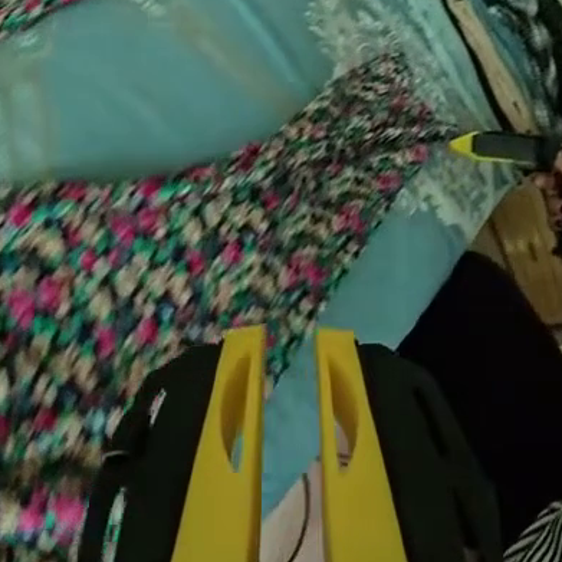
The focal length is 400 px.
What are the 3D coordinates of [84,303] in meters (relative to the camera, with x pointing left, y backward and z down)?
(0.087, -0.168, 0.008)

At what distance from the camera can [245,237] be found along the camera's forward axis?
0.738 feet

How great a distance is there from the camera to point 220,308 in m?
0.211

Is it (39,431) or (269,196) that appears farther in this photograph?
(269,196)

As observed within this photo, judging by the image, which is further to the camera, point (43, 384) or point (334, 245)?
point (334, 245)

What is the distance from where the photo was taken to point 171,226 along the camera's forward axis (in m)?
0.202

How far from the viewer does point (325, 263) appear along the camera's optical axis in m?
0.254

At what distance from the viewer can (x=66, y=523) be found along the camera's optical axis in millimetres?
134

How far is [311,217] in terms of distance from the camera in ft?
0.838

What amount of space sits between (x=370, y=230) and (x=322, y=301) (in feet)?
0.249

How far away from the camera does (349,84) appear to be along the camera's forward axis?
0.335m

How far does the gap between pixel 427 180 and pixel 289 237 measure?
0.186m

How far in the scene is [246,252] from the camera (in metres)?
0.223

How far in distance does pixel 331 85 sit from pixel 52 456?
1.063 ft

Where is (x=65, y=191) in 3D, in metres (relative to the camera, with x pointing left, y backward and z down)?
(0.100, -0.175, -0.045)

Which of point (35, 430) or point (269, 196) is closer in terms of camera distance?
point (35, 430)

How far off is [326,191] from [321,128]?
0.052m

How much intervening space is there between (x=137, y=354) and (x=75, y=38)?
0.647 ft

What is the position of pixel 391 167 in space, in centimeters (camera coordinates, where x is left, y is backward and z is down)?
(-9.0, -32.2, -9.5)

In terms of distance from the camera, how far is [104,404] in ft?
0.526

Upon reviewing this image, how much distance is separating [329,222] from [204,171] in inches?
3.42
